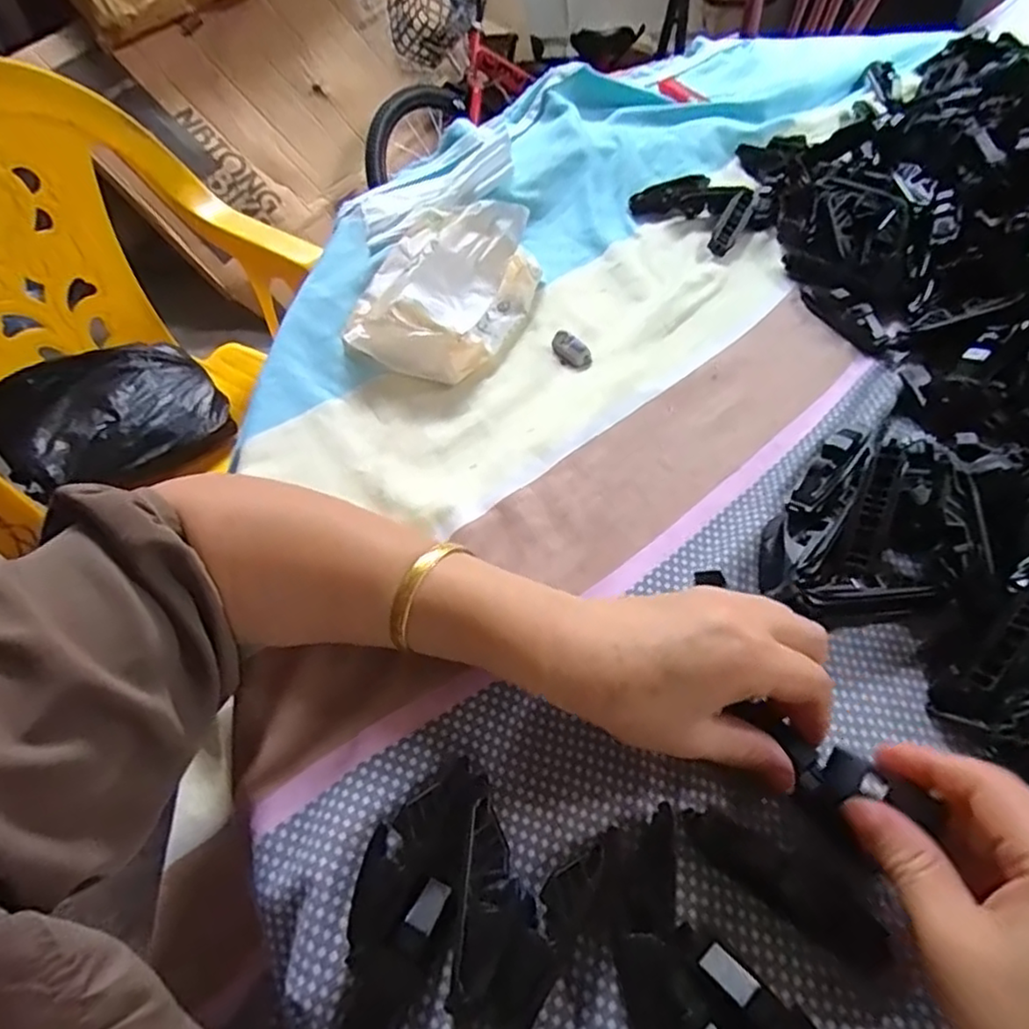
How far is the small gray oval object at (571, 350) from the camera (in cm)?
44.2
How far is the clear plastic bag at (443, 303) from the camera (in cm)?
45.8
